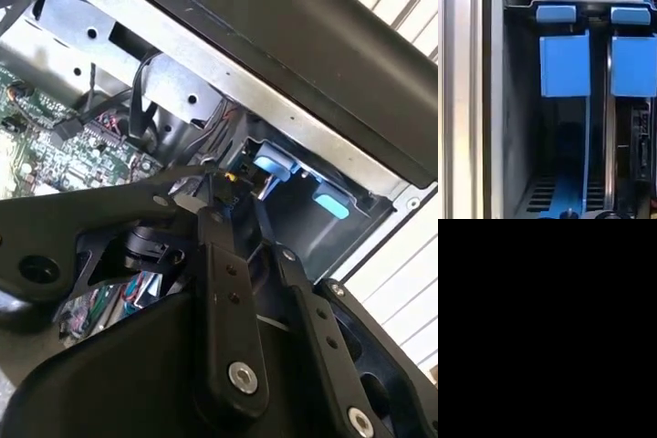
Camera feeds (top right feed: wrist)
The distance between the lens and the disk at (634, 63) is 0.160 meters.
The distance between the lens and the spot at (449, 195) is 0.342 meters.
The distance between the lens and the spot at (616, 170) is 0.174 meters.
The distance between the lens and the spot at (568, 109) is 0.314 meters.
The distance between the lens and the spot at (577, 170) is 0.281 meters.
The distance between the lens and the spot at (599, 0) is 0.158 meters.
